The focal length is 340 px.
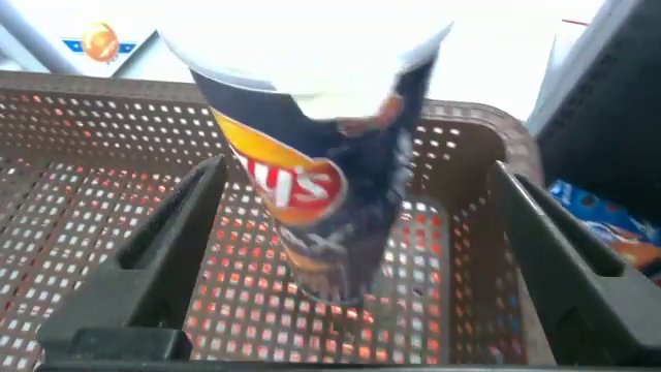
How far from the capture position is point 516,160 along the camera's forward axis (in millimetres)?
200

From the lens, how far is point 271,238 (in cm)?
27.5

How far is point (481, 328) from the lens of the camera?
0.20 meters

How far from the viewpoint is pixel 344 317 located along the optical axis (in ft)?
0.79

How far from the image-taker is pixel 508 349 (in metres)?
0.17

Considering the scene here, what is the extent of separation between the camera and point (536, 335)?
15.4cm

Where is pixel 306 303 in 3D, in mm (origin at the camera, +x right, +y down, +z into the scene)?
(-18, 83, 249)

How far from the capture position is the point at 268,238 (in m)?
0.28

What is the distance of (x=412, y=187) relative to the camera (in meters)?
0.27

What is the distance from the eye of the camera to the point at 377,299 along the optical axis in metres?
0.24
